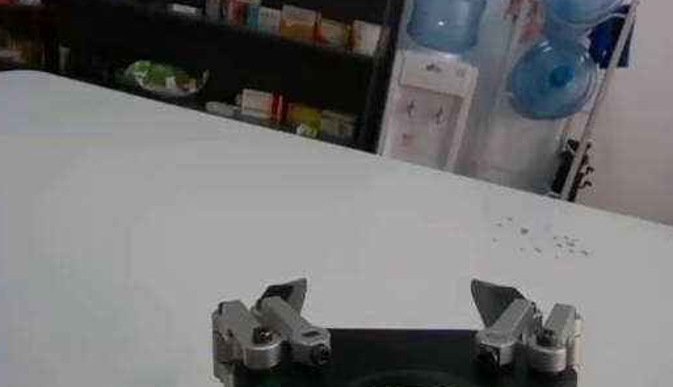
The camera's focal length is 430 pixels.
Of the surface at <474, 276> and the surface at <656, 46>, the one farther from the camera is the surface at <656, 46>.
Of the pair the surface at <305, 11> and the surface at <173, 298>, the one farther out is the surface at <305, 11>.
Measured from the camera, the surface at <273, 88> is 2.03 metres away.
